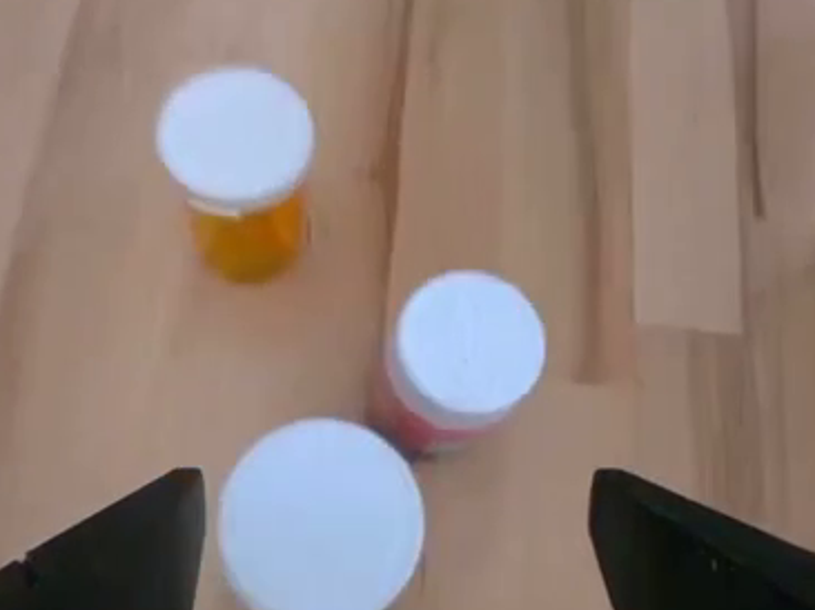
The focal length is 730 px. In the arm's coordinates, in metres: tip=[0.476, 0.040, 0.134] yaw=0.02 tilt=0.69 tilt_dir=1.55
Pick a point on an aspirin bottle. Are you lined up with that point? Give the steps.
Aspirin bottle: pixel (317, 526)
Where the gripper would land, going straight down: (383, 528)
Offset right in the image ≈ -0.013 m
Offset up in the image ≈ 0.000 m
Image right, in the arm's axes = (cos(yaw), sin(yaw)) = (cos(0.02), sin(0.02)) = (1.000, 0.020)
Image up, in the arm's axes = (-sin(yaw), cos(yaw)) = (-0.020, 1.000)
Move = offset right × image right + offset up × image up = -0.013 × (1.000, 0.020) + 0.000 × (-0.020, 1.000) = (-0.013, 0.000) m
Goal = tip + move = (0.476, 0.040) + (-0.013, 0.000) = (0.463, 0.040) m
Length of the move = √((-0.013)² + 0.000²) = 0.013 m
Lined up (within 0.02 m)? 0.013 < 0.02, so yes
